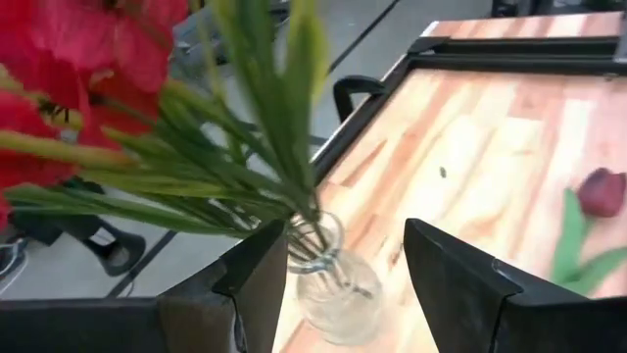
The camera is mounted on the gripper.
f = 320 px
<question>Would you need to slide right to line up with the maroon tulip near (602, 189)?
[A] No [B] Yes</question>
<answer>B</answer>
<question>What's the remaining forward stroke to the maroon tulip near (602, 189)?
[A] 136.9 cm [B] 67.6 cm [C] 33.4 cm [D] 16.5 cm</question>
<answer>D</answer>
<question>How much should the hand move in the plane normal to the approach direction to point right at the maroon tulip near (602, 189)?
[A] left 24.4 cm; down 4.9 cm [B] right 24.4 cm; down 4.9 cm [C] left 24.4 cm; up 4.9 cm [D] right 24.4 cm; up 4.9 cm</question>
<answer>B</answer>
